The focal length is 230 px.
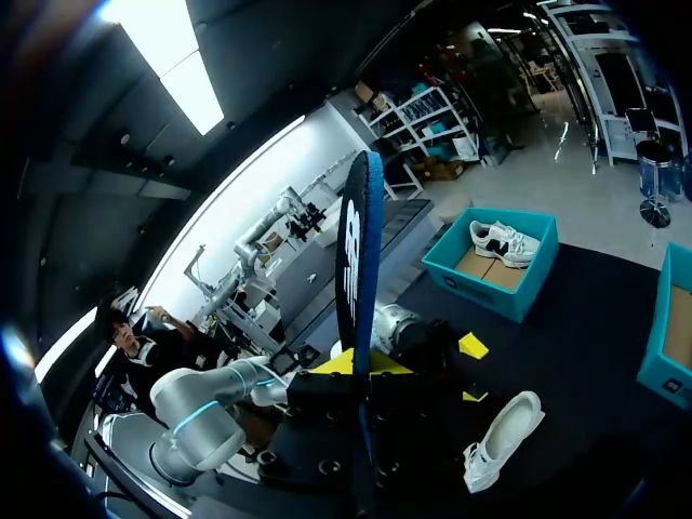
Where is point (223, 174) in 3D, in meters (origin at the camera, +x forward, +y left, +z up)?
(3.644, 2.790, 1.825)

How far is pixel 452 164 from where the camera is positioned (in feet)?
10.44

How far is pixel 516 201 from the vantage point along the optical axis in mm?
1941

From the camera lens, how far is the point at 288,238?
429.1 cm

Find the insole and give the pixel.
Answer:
(357,248)

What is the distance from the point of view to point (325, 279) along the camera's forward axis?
154.9cm

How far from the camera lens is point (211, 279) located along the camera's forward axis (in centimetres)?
397.7

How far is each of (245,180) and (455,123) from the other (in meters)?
3.96

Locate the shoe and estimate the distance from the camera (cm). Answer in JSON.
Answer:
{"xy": [504, 433], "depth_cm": 28.7}

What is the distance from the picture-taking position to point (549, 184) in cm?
170.1

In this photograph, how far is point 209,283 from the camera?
3.97 metres

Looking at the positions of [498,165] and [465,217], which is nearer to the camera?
[465,217]

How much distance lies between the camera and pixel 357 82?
3709 mm

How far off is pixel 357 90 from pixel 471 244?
15.201ft

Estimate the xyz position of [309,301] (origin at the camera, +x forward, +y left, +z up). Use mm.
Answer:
(1469, 355, -232)

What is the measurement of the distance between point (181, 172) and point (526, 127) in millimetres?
6607

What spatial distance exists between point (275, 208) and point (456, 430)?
5.172ft

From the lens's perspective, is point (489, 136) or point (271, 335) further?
point (489, 136)

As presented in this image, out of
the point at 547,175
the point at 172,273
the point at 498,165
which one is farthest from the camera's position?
the point at 172,273
